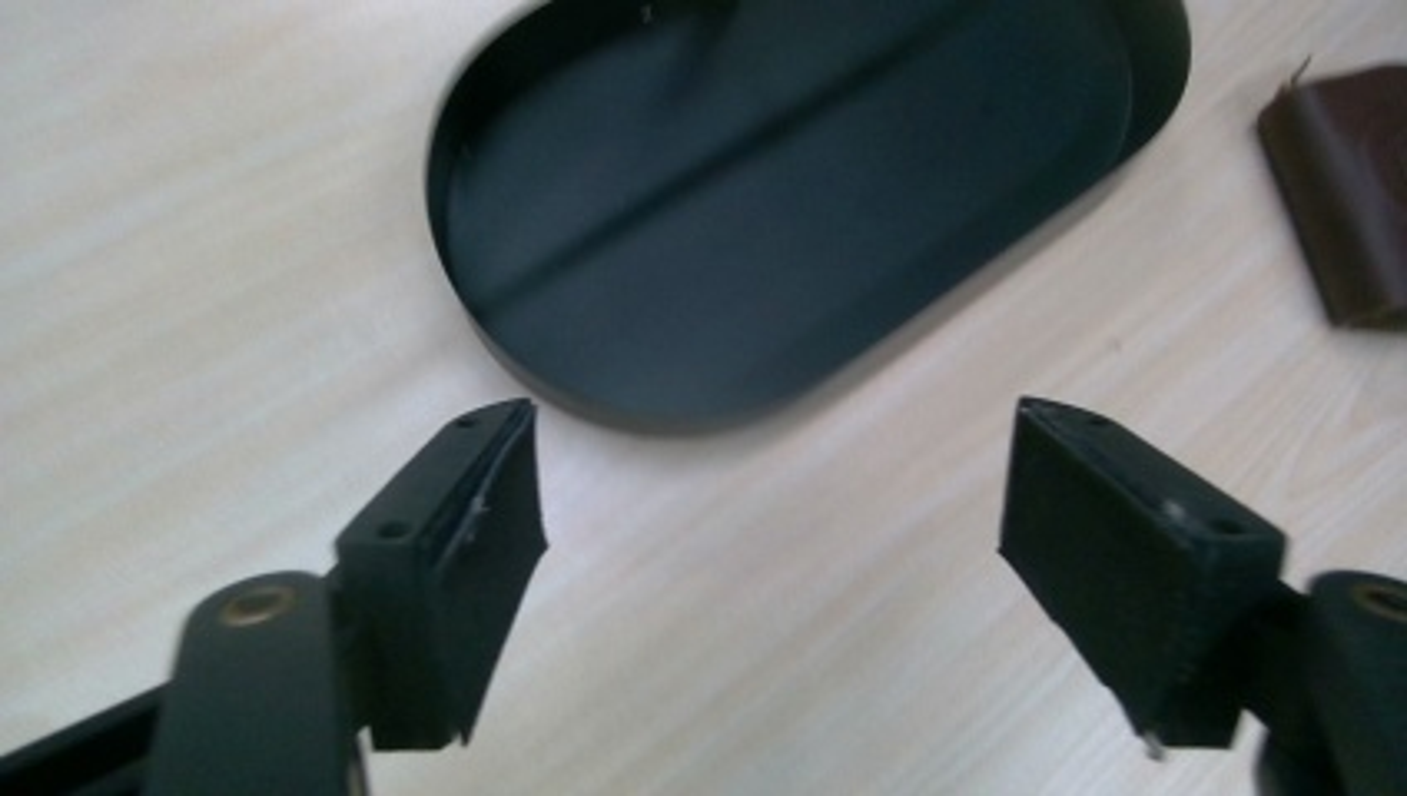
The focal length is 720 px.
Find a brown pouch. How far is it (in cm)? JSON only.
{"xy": [1332, 124], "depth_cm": 27.5}
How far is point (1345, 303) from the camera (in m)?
0.272
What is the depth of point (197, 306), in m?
0.221
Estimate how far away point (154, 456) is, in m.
0.208
